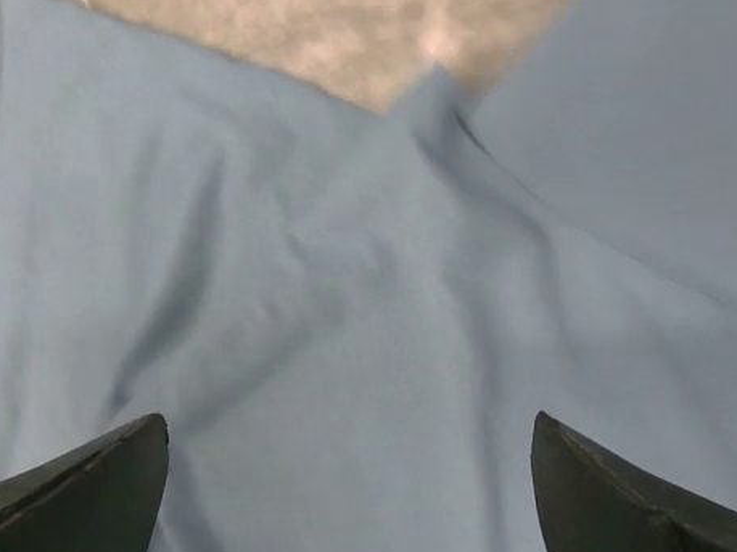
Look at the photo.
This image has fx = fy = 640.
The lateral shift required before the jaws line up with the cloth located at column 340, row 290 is 1 cm left.
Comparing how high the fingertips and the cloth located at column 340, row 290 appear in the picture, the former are lower.
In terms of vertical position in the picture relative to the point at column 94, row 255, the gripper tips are further down.
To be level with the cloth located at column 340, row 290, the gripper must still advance 14 cm.
